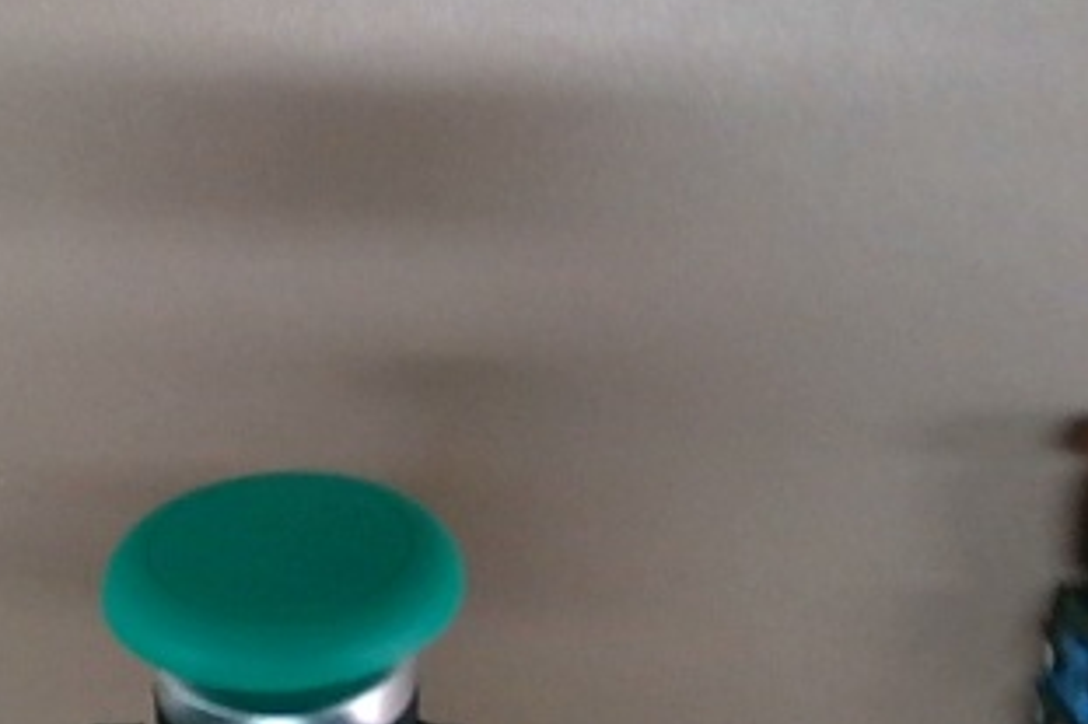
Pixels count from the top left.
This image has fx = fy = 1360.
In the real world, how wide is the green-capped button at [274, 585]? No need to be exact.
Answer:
4 centimetres
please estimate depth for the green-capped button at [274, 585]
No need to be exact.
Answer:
15 centimetres
